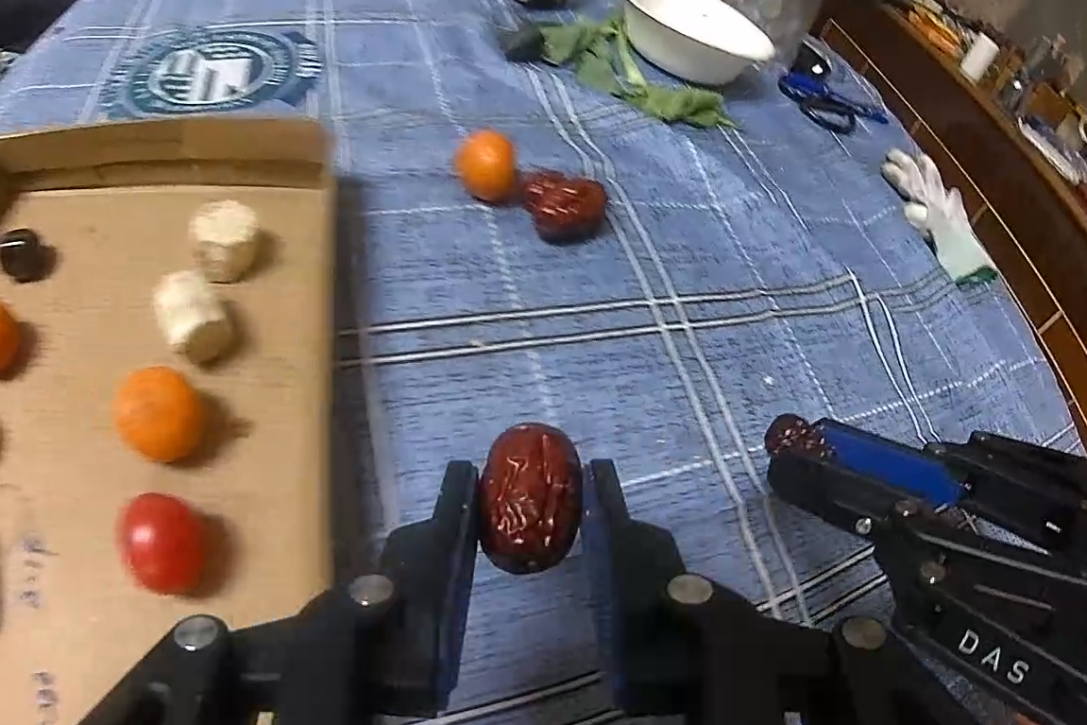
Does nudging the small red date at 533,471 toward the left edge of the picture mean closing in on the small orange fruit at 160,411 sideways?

Yes

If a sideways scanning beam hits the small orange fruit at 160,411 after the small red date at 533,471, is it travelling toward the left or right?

Left

